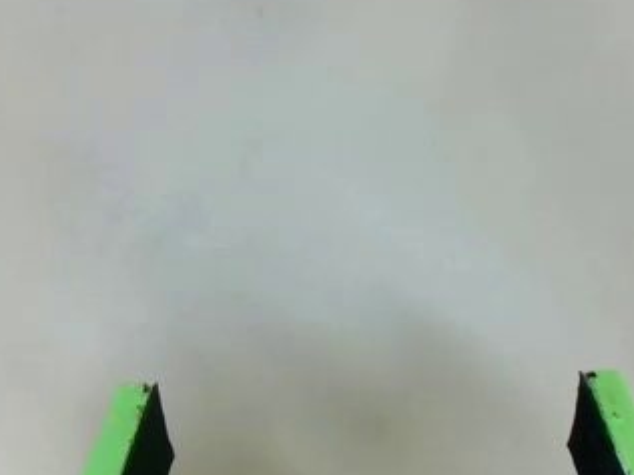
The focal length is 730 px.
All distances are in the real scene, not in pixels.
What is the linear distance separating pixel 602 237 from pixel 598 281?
1.7cm

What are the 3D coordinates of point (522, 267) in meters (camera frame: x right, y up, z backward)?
(0.076, -0.011, -0.265)

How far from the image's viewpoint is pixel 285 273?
25.6cm

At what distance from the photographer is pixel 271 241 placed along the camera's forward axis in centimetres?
25.6

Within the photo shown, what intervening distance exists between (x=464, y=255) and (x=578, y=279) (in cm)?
4.7

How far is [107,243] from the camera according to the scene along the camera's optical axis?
0.250 m

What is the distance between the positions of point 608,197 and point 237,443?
0.552 feet

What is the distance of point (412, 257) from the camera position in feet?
0.856

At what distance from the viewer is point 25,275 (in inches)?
9.71

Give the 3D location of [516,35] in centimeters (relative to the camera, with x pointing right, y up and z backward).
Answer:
(7.8, 7.8, -27.0)

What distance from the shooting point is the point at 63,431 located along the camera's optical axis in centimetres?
24.5

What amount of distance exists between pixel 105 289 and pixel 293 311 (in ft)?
0.219

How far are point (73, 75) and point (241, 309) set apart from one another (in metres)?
0.105

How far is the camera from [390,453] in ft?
0.841

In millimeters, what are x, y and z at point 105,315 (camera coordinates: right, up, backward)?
(-74, -28, -249)

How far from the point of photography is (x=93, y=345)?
0.813ft

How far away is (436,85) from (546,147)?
0.049 metres

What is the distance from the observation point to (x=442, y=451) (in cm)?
25.8
